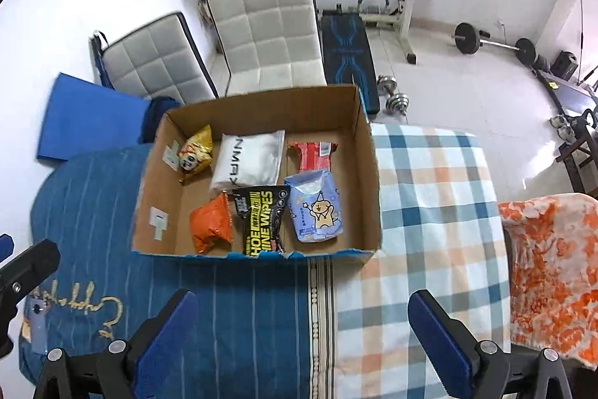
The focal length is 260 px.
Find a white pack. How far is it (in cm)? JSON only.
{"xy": [249, 161], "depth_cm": 38.1}
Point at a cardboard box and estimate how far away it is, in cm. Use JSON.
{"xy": [316, 114], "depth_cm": 40.4}
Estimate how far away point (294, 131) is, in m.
0.440
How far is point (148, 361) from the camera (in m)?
0.066
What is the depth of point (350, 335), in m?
0.342
